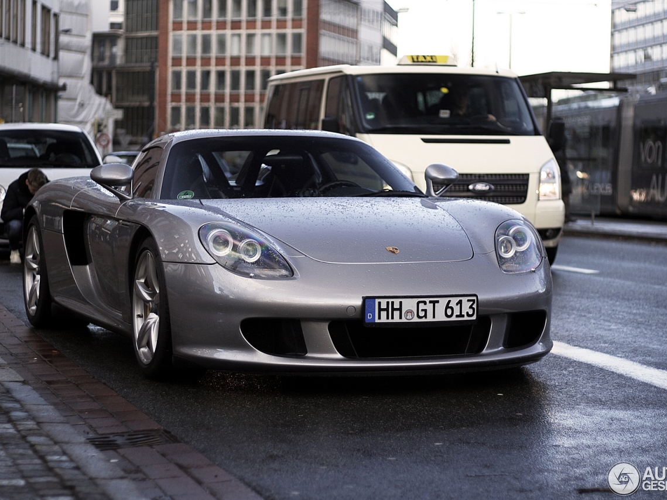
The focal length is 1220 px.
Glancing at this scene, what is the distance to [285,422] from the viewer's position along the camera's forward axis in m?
4.84

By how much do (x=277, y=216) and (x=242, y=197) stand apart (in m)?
0.67

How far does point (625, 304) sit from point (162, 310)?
4.89 m

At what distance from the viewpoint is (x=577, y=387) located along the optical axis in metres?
5.65

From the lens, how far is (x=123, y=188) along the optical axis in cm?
683

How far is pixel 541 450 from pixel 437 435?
0.43 meters

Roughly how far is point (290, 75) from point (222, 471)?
11644 millimetres

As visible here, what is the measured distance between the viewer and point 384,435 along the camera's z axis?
4.59 m

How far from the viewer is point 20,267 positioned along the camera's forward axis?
40.5 ft

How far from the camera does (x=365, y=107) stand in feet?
42.5

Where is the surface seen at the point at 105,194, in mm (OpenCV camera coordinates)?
(-1267, -307, 6743)

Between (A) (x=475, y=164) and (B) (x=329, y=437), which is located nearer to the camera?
(B) (x=329, y=437)

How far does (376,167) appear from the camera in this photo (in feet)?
22.3

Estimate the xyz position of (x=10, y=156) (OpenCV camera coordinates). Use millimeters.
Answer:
(-3838, -1116, 14415)

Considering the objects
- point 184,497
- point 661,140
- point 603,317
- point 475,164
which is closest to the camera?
point 184,497

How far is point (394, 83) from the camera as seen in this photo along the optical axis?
1316cm

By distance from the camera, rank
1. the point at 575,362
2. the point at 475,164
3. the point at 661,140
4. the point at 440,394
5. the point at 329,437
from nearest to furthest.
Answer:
1. the point at 329,437
2. the point at 440,394
3. the point at 575,362
4. the point at 475,164
5. the point at 661,140

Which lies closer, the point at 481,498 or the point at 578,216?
the point at 481,498

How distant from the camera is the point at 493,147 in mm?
12279

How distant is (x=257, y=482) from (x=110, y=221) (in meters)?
2.76

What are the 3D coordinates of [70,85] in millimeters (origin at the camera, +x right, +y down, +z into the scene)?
(-15773, -9890, 72874)

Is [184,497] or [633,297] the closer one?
[184,497]

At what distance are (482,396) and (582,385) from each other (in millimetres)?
607
